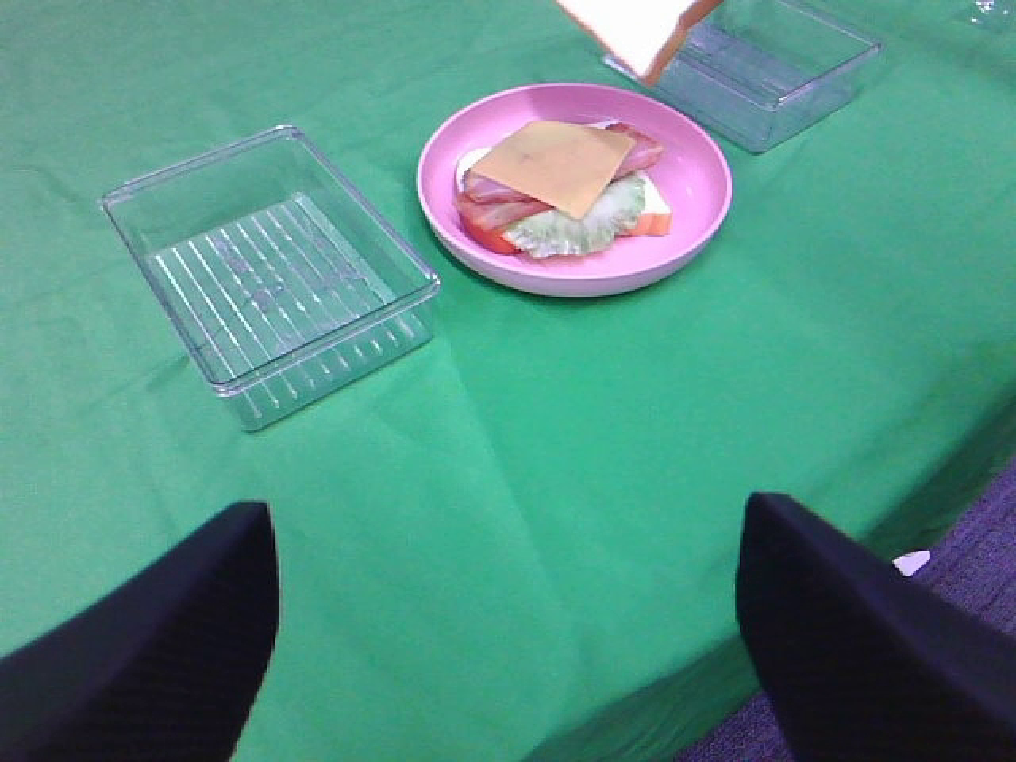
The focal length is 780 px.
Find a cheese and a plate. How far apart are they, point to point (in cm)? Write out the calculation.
Cheese: at (559, 162), depth ≈ 52.6 cm
Plate: at (689, 173), depth ≈ 55.2 cm
Offset in the image plane ≈ 9.3 cm
Depth offset = 55.2 - 52.6 = 2.6 cm
Straight-line distance = √(offset in the image plane² + depth offset²) = √(9.3² + 2.6²) = 9.7 cm
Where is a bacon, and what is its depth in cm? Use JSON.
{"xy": [481, 189], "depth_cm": 50.9}
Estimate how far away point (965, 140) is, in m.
0.60
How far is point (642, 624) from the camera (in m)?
0.36
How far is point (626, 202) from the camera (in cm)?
51.5
